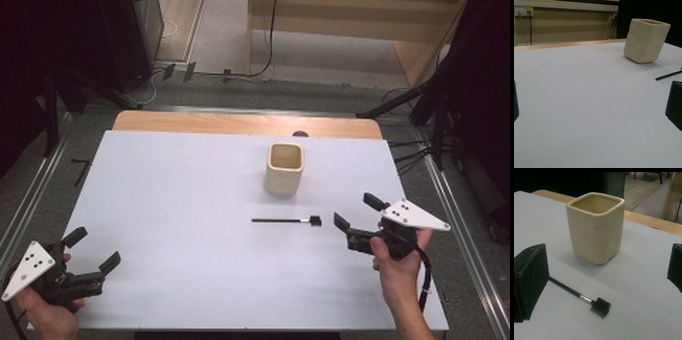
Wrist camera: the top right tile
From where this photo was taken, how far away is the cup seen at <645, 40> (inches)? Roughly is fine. 15 inches
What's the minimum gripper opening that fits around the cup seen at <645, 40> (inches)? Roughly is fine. 4 inches
